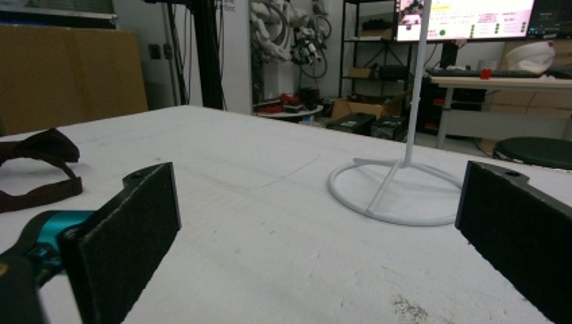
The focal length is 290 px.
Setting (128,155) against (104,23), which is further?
(104,23)

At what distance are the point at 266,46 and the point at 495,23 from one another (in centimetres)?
197.0

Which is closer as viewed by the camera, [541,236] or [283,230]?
[541,236]

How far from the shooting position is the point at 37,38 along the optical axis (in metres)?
1.523

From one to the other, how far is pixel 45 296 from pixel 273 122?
1.409 ft

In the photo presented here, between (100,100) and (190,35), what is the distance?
0.752m

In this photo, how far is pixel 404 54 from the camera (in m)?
2.987

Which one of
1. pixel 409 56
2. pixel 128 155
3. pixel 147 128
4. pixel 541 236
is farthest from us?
pixel 409 56

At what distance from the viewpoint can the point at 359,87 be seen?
336.4 cm

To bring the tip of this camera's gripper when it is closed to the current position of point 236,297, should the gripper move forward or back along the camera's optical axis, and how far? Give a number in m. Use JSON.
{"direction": "forward", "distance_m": 0.059}

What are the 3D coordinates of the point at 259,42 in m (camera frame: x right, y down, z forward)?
(-0.259, -1.164, 2.864)

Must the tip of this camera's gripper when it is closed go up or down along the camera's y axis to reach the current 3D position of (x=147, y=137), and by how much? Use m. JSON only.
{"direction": "up", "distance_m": 0.046}

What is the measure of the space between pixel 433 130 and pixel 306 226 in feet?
9.094

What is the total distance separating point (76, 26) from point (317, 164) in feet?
7.169

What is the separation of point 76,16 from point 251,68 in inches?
62.03

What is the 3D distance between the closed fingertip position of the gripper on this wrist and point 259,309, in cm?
9.4

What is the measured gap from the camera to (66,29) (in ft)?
5.283

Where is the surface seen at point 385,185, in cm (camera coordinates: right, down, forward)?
(9.5, 2.3, 28.0)

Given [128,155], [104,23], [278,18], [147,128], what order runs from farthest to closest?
[278,18] > [104,23] > [147,128] > [128,155]

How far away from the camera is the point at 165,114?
0.640m

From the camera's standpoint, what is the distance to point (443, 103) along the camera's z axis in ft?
8.028

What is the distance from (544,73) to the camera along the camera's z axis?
1315 millimetres

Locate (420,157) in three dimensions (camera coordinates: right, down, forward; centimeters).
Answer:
(17.2, -0.5, 37.6)

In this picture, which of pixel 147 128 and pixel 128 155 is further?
pixel 147 128

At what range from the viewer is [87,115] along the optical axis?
1745mm

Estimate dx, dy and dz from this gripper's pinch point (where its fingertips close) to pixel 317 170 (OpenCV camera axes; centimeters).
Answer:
(2.8, 0.4, 22.7)

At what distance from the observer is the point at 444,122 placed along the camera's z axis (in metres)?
1.667
